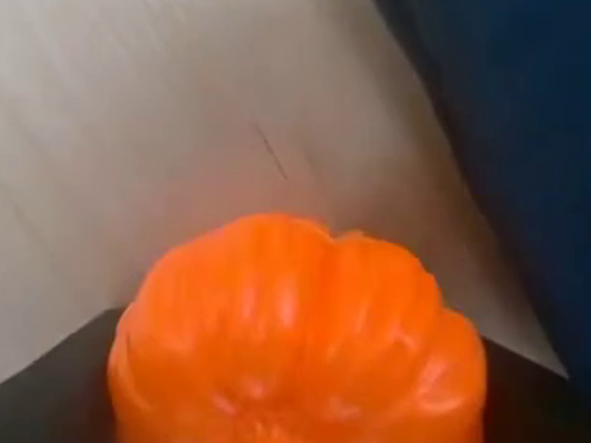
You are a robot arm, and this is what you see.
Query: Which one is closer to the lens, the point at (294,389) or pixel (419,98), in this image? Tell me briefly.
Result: The closer one is the point at (294,389).
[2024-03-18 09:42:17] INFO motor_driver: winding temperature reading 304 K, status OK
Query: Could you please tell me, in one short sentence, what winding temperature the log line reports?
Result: The log line reports a winding temperature of 304 K.
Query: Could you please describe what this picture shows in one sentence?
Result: A shiny, bright orange, lobed object that looks like a pepper or a small pumpkin is seen close up at the bottom of the view, with a pale wood-like surface behind it and something dark blue on the right.
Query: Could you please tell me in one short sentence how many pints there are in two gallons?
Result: There are 16 pints in two gallons.
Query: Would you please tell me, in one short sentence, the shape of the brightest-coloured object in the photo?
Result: It is rounded and lumpy, with several lobes.
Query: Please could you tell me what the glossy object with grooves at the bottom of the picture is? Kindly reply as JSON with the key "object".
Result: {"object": "a lobed orange item resembling a pepper or small pumpkin"}
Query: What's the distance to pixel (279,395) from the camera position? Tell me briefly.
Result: It's about 72 mm away.
